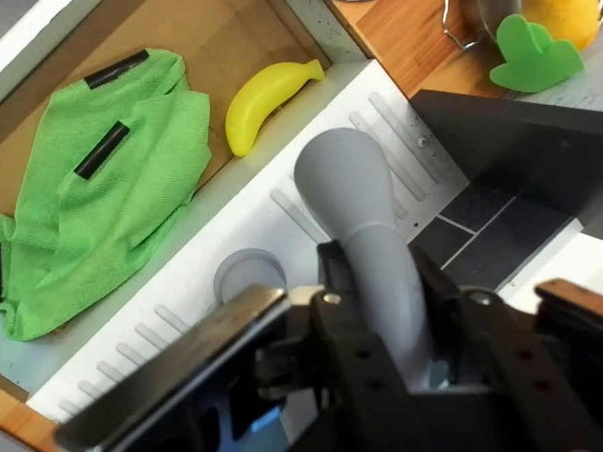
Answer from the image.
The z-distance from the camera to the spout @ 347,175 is 0.171 meters.
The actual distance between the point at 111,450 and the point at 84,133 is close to 0.334 meters.
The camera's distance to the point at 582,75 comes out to 0.301 meters.
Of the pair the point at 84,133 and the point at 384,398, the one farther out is the point at 84,133.
